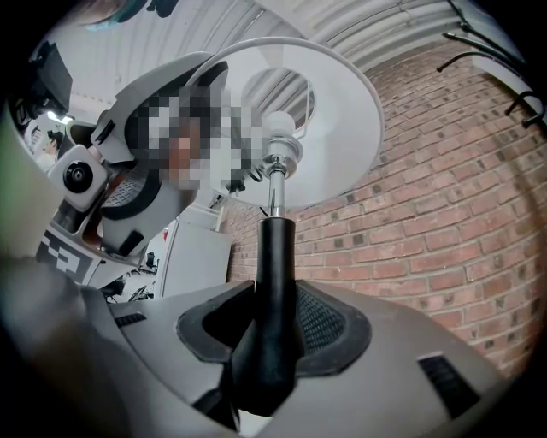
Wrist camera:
Between the black stem seen at (276, 257) and the spot at pixel (225, 241), the distance is 116.9 centimeters.
From the viewpoint of this photo, the black stem seen at (276, 257) is 9.8 centimeters away.
The camera depth at the spot at pixel (377, 232) is 37.9 centimeters.
Depth comparison of the spot at pixel (362, 221) and the spot at pixel (278, 176): the farther is the spot at pixel (362, 221).
Looking through the camera, the spot at pixel (225, 241) is about 115.3 centimeters away.
